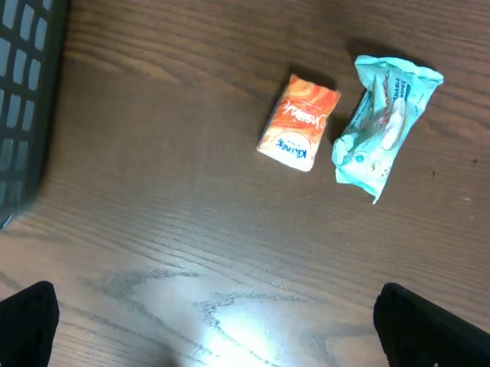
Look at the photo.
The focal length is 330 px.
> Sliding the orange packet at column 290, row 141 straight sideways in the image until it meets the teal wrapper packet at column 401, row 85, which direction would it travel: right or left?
Right
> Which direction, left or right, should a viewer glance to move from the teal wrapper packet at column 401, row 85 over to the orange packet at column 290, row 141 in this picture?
Left
